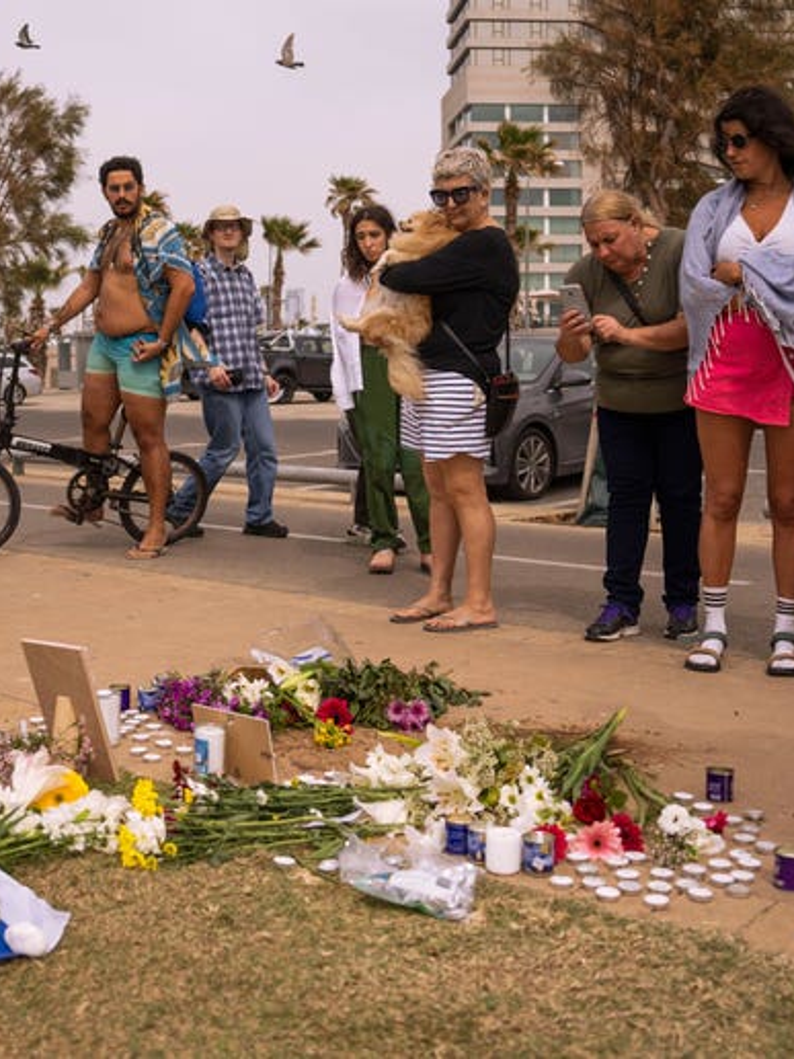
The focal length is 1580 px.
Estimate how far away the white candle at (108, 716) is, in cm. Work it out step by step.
Edge pixels: (109, 687), (115, 745)
Physical size ≈ 17.1 cm
Apparent size = √((115 - 109)² + (745 - 687)²) = 58 px
Depth = focal length × physical size / apparent size = 1580 × 17.1 / 58 = 465.8 cm
